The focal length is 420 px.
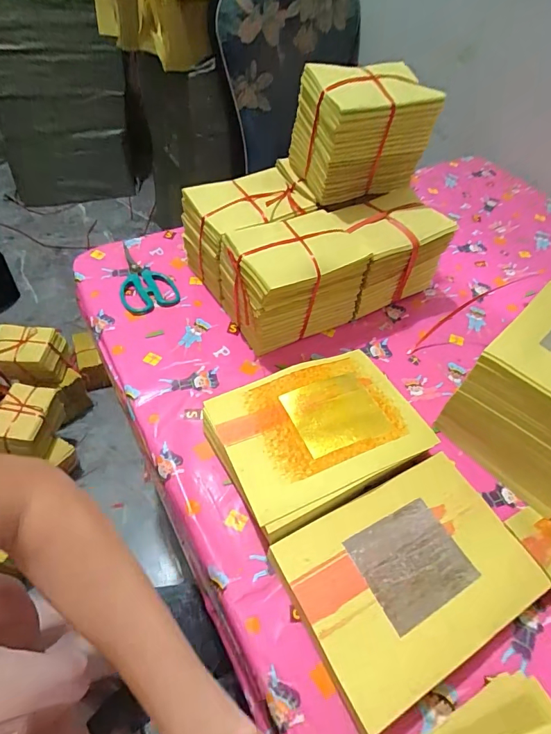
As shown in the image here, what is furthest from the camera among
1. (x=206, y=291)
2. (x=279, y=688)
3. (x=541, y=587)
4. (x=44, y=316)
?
(x=44, y=316)

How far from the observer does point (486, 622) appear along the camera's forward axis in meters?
0.38

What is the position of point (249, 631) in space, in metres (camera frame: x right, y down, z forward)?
(-0.024, 0.242, 0.387)

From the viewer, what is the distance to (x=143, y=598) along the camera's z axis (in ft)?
0.96

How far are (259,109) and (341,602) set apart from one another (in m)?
1.23

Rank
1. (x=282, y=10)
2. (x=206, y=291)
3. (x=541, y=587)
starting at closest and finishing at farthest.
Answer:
1. (x=541, y=587)
2. (x=206, y=291)
3. (x=282, y=10)

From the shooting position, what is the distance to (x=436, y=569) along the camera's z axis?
40.5 cm

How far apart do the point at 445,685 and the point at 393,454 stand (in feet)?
0.68

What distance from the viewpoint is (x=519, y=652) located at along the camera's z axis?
391 millimetres

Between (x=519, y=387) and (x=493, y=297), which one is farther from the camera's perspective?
(x=493, y=297)

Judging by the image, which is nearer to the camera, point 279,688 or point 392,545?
point 279,688

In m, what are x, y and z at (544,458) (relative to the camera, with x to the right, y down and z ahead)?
(0.289, 0.098, 0.456)

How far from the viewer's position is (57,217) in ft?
6.78

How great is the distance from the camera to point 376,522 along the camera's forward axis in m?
0.43

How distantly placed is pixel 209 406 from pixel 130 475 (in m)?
0.89

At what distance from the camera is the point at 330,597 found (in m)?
0.38

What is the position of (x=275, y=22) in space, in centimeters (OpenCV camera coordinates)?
(0.1, -81.7, 100.4)

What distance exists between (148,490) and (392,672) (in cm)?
101.7

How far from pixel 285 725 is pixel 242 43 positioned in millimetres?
1292

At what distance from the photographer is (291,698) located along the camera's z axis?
35.7cm

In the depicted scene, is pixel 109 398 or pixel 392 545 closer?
pixel 392 545

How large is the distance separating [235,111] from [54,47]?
876 millimetres

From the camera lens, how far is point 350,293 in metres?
0.59
